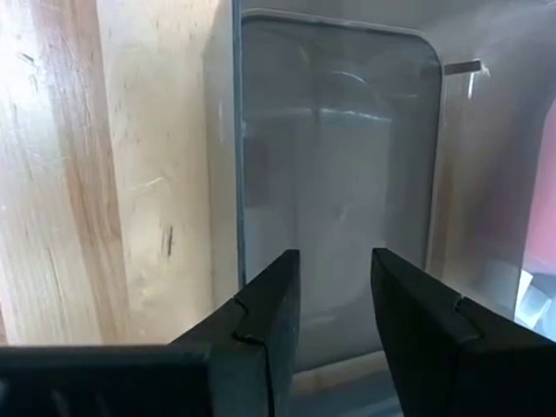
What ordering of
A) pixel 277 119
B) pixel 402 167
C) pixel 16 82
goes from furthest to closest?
pixel 402 167, pixel 277 119, pixel 16 82

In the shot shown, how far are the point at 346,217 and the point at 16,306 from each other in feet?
0.484

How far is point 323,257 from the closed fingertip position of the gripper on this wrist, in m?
0.088

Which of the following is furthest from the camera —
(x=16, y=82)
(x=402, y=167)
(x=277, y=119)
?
(x=402, y=167)

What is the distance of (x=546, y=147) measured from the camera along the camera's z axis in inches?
5.94

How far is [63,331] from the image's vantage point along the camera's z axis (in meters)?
0.163

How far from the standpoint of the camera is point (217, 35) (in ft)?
0.511

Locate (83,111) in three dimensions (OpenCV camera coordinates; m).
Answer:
(-0.073, -0.037, 0.147)

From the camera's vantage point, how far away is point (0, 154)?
5.60 inches

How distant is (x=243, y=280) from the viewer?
0.604 ft

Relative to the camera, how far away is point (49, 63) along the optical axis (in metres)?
0.140

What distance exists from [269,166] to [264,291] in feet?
0.340

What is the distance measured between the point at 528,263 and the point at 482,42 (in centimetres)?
12.1

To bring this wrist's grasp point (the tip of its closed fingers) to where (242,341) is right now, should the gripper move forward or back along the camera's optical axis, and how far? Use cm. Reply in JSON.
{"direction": "back", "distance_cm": 4.8}

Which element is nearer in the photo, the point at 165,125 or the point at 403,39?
the point at 165,125

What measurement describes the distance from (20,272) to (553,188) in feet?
0.721

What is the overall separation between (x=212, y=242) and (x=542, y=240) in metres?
0.151

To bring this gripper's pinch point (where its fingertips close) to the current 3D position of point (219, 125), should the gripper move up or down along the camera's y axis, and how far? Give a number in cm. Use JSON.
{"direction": "up", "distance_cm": 5.3}

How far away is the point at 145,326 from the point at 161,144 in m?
0.081

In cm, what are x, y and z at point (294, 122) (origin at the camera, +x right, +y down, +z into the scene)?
(0.8, -4.0, 17.4)

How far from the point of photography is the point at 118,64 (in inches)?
5.80

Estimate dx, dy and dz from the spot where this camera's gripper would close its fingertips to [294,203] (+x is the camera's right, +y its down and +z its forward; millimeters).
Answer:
(-11, -20, 76)

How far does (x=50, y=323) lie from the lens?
16.1 centimetres

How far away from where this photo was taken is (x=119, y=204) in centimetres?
15.9

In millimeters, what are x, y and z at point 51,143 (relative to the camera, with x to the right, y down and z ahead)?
(-84, -24, 146)

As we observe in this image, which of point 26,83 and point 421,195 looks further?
point 421,195

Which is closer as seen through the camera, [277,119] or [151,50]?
[151,50]
